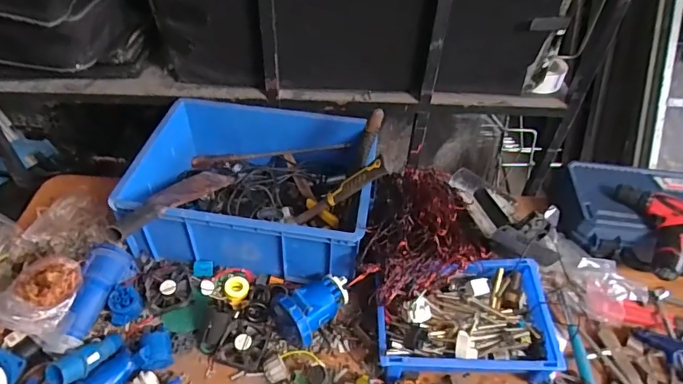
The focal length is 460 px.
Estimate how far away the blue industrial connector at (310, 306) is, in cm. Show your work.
Edge pixels: (343, 276), (287, 340)
Physical size ≈ 16.0 cm
Apparent size = √((343 − 287)² + (340 − 276)²) = 85 px
Depth = focal length × physical size ÷ apparent size = 460 × 16.0 ÷ 85 = 86.6 cm
